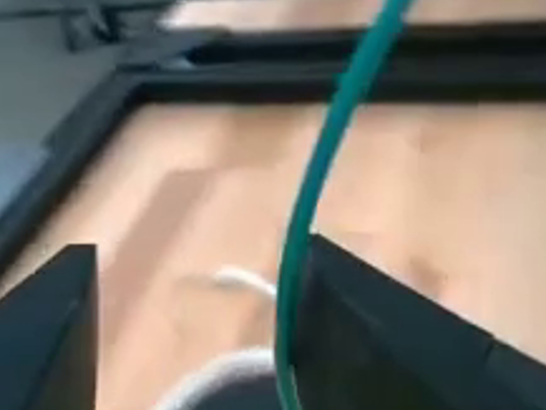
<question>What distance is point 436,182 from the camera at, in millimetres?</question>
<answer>440</answer>
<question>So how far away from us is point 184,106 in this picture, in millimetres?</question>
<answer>550</answer>
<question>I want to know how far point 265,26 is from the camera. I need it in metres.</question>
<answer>0.629</answer>
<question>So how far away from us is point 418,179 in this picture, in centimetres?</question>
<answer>44.4</answer>
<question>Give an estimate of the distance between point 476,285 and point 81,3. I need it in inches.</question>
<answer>91.1</answer>
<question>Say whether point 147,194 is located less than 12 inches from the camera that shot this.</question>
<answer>nope</answer>
